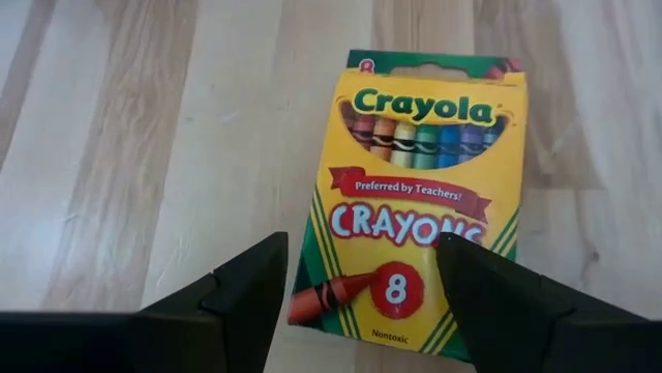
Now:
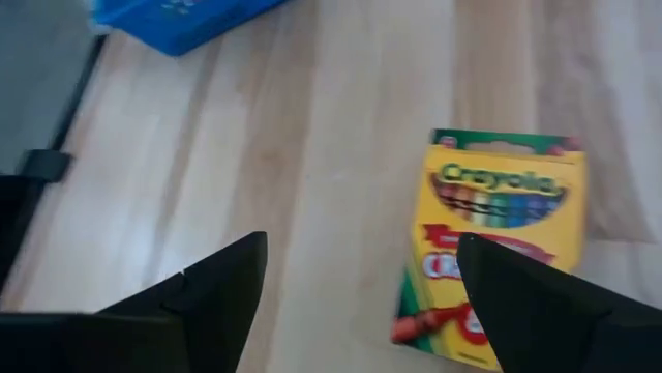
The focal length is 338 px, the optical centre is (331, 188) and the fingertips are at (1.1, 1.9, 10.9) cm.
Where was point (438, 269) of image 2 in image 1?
[349, 226]
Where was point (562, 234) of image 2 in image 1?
[499, 174]
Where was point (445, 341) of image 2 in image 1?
[356, 318]
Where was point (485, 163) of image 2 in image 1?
[410, 88]
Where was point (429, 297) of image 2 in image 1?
[337, 263]
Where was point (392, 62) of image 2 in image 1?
out of view
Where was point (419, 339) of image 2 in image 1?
[324, 318]
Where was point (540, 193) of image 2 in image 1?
[474, 123]
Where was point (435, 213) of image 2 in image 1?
[348, 154]
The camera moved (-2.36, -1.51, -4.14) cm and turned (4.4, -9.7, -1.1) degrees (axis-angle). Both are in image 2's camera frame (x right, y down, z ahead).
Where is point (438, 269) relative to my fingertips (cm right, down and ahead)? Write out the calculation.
Same point in image 1: (349, 226)
Lens distortion: small
Without the rotation = (349, 226) rotated by (-4.4, 9.7, 1.1) degrees = (407, 255)
Shift in x = 407 − 438 = -31 px
Pixels from centre = 407 − 331 = 76 px
Depth = (focal length × move right − pixels from centre × move ahead) ÷ shift = (338 × (-2.36) − 76 × (-4.14)) ÷ (-31) = (-797.68 − (-314.64)) ÷ (-31) = -483.04 ÷ (-31) = 15.6 cm
Right of the camera = (x − centre x) × depth ÷ focal length = (438 − 331) × 15.6 ÷ 338 = 4.9 cm
Down from the camera = (y − centre y) × depth ÷ focal length = (269 − 188) × 15.6 ÷ 338 = 3.7 cm
From the fingertips = (right, down, depth) − fingertips = (4.9, 3.7, 15.6) − (1.1, 1.9, 10.9) = (3.8, 1.8, 4.7) cm
Would closing now pinch that exact spot? no
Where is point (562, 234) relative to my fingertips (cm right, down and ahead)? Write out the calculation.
Same point in image 1: (499, 174)
Lens distortion: small
Without the rotation = (499, 174) rotated by (-4.4, 9.7, 1.1) degrees = (578, 204)
Shift in y = 204 − 234 = -30 px
Pixels from centre = 204 − 188 = 16 px
Depth = (focal length × move down − pixels from centre × move ahead) ÷ shift = (338 × (-1.51) − 16 × (-4.14)) ÷ (-30) = (-510.38 − (-66.24)) ÷ (-30) = -444.14 ÷ (-30) = 14.8 cm
Right of the camera = (x − centre x) × depth ÷ focal length = (562 − 331) × 14.8 ÷ 338 = 10.1 cm
Down from the camera = (y − centre y) × depth ÷ focal length = (234 − 188) × 14.8 ÷ 338 = 2.0 cm
From the fingertips = (right, down, depth) − fingertips = (10.1, 2.0, 14.8) − (1.1, 1.9, 10.9) = (9.0, 0.1, 3.9) cm
Would closing now pinch that exact spot? no
